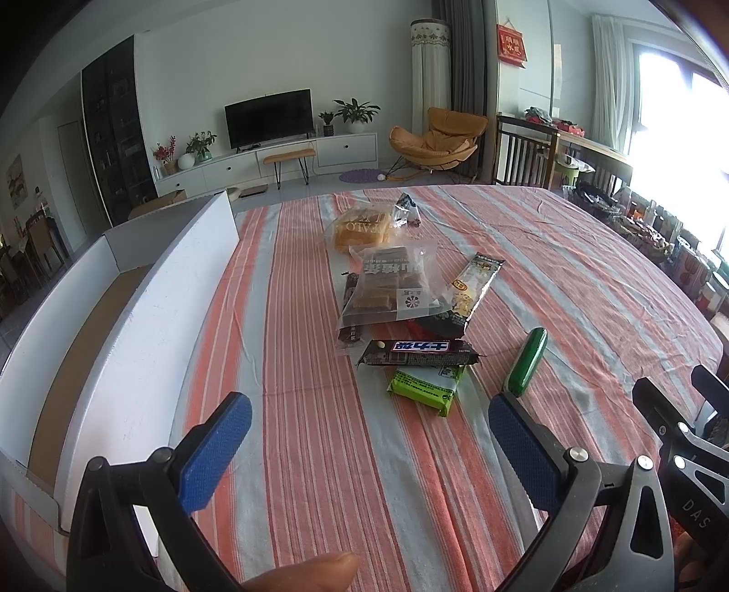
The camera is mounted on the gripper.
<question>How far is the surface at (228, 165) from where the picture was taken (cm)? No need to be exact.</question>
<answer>222</answer>
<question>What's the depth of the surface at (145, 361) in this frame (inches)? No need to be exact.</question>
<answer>7</answer>
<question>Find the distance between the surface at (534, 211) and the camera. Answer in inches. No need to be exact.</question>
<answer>21</answer>
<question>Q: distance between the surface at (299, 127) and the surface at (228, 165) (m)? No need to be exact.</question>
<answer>0.78</answer>
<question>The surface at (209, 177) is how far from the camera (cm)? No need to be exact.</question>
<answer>223</answer>
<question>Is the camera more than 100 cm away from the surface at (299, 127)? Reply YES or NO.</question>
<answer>YES</answer>
